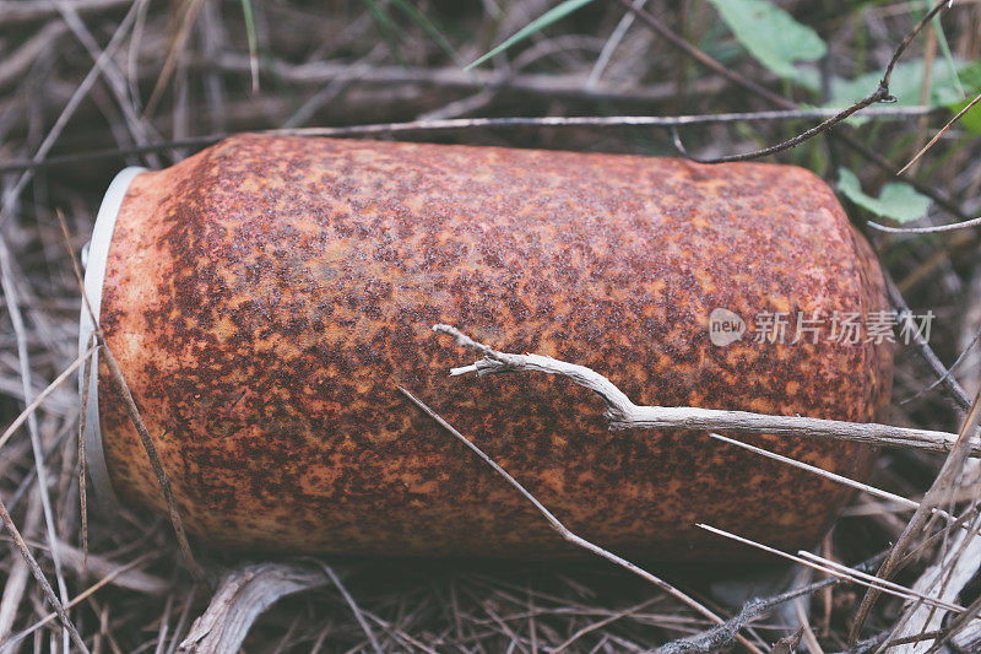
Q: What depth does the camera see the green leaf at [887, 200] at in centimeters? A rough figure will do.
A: The camera is 18 centimeters from the green leaf at [887, 200].
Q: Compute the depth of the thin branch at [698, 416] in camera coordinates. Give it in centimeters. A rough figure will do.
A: Roughly 14 centimeters from the viewpoint.
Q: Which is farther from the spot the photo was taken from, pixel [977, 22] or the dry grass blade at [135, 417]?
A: Pixel [977, 22], it's more distant.
